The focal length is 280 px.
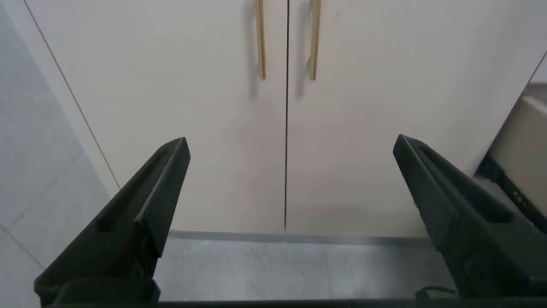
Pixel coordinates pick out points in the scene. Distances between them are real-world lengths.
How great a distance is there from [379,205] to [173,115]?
0.507m

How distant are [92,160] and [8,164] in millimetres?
167

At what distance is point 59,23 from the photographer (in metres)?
0.429

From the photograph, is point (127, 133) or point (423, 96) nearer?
point (423, 96)

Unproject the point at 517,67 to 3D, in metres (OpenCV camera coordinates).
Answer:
(0.395, -0.146, 0.447)

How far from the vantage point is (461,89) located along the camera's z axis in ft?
1.556

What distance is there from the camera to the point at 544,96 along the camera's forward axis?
0.488m

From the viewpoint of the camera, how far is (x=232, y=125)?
53.6 cm

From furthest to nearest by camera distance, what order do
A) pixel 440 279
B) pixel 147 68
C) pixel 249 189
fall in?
pixel 440 279, pixel 249 189, pixel 147 68

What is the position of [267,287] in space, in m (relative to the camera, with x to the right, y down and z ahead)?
(-0.021, 0.358, 0.759)

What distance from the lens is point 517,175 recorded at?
502 mm

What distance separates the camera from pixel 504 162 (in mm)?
531

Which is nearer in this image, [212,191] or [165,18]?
[165,18]

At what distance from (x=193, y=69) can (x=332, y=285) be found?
652mm

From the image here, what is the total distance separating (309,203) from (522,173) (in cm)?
41.0

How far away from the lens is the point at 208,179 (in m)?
0.628

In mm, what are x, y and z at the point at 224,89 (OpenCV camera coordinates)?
(-89, -119, 490)

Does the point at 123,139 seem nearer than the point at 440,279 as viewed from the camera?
Yes

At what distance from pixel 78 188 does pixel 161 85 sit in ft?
0.979

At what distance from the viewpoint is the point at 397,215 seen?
0.687 m

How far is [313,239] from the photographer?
33.17 inches

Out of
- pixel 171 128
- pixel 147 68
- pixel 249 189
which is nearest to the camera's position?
pixel 147 68

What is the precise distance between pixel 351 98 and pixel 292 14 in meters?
0.175
